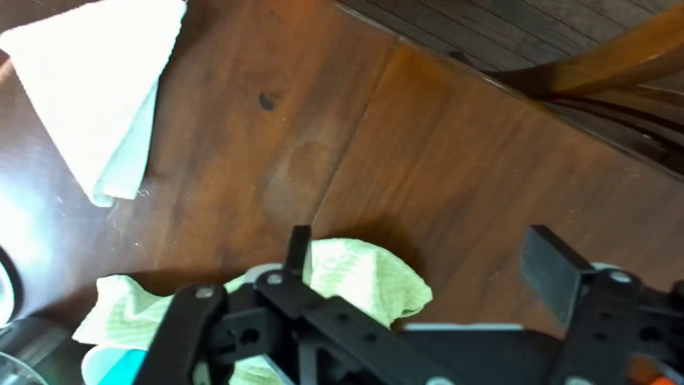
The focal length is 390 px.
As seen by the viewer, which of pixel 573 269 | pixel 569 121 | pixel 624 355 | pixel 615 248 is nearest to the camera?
pixel 624 355

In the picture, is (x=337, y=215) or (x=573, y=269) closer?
(x=573, y=269)

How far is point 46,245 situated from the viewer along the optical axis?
1.690ft

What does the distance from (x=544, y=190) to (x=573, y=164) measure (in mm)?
37

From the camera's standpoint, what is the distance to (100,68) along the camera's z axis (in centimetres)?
40.6

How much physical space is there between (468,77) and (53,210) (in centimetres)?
52.0

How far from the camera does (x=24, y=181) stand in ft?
1.589

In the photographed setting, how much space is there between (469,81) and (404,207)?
150 mm

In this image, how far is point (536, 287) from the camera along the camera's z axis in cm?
14.9

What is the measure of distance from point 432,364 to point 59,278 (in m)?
0.618

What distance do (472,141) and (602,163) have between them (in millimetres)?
135

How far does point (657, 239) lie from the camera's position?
16.92 inches

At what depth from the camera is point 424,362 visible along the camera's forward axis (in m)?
0.074

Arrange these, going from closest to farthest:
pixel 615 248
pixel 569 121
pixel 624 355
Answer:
pixel 624 355, pixel 569 121, pixel 615 248

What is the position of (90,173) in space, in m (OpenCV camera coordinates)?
(-0.295, -0.025, 0.454)

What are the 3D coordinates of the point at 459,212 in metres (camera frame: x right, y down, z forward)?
(0.129, 0.019, 0.442)

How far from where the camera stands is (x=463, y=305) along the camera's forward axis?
484mm

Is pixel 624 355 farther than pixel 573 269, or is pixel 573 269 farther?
pixel 573 269

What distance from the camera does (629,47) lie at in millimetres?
305

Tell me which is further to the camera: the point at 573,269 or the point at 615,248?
the point at 615,248

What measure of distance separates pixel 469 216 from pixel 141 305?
417 mm

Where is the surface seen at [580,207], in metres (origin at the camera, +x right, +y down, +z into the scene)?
(0.256, 0.013, 0.426)

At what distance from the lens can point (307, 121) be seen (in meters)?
0.421
